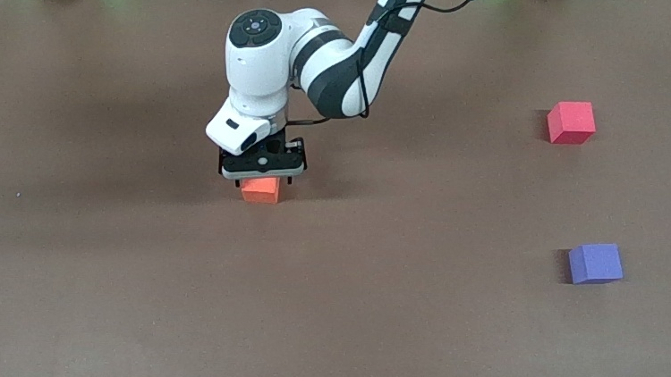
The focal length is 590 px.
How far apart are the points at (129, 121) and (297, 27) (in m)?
0.529
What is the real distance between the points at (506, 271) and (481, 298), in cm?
7.3
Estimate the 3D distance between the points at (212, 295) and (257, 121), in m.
0.371
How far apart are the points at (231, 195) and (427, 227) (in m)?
0.373
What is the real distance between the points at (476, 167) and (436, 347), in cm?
34.9
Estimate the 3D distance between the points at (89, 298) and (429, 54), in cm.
82.0
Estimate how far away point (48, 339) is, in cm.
103.5
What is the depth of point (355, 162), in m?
1.146
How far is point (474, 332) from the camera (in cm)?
102.5
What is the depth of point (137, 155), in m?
1.156
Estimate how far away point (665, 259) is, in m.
1.063
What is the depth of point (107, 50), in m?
1.242
